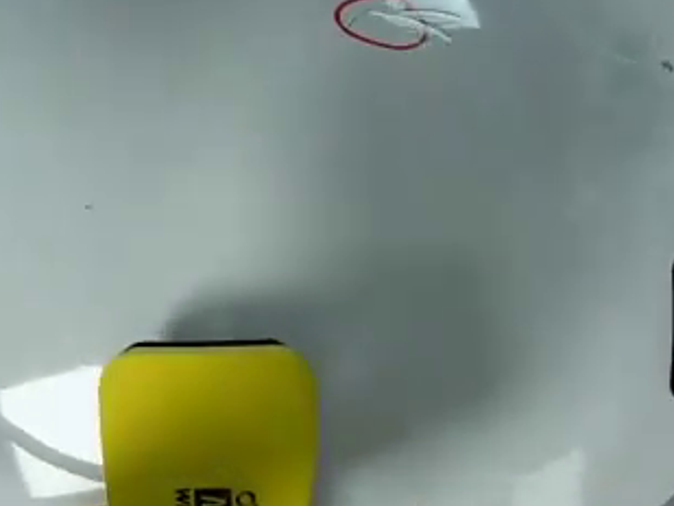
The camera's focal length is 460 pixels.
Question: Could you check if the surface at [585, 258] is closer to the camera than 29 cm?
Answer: Yep

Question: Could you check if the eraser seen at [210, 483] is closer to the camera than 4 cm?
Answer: Nope

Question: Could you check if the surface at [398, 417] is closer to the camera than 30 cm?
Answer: Yep

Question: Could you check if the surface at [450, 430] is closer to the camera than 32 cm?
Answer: Yep

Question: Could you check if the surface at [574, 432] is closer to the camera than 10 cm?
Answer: Nope

